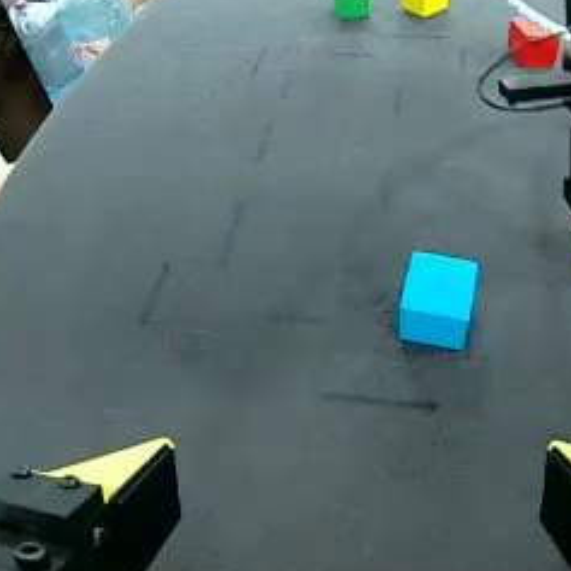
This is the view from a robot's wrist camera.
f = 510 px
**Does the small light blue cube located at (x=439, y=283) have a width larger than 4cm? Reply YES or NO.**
NO

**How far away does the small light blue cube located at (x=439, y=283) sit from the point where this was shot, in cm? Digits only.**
21.8

